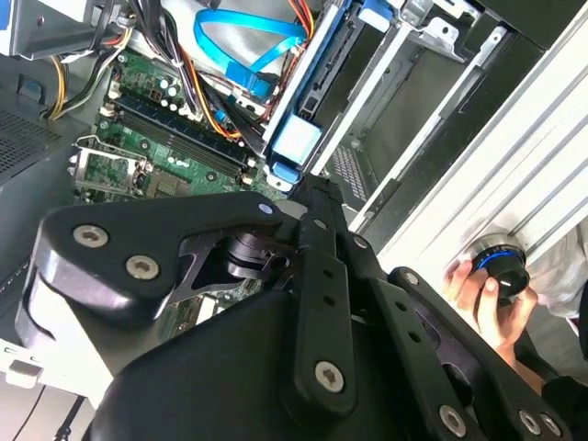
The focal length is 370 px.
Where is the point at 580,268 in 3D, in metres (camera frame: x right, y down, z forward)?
(0.541, 0.094, 0.677)

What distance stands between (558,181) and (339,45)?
1.139ft

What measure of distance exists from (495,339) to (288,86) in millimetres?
403

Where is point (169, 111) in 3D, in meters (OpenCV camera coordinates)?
(-0.118, -0.103, 0.350)

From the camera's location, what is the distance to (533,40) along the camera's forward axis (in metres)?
0.179

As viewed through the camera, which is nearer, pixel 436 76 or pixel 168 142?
pixel 436 76

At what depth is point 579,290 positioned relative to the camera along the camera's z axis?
0.700 meters

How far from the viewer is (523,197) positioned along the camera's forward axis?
1.378ft

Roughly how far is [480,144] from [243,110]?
255 mm

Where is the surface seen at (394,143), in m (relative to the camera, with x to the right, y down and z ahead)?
(0.084, -0.062, 0.299)

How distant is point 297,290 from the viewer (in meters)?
0.084

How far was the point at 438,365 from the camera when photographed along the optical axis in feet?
0.257

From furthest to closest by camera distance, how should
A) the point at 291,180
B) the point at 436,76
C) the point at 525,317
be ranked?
the point at 525,317
the point at 436,76
the point at 291,180

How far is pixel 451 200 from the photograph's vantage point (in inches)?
16.74

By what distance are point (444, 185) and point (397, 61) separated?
0.153m

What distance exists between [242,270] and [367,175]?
23.0 cm

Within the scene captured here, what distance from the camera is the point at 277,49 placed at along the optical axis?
0.906 feet

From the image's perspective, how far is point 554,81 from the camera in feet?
1.159

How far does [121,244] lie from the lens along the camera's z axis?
7.2 centimetres

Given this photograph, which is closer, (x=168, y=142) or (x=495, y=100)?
(x=495, y=100)

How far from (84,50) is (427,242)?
405 mm

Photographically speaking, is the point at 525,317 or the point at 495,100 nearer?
the point at 495,100

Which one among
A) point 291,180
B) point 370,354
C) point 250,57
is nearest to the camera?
point 370,354
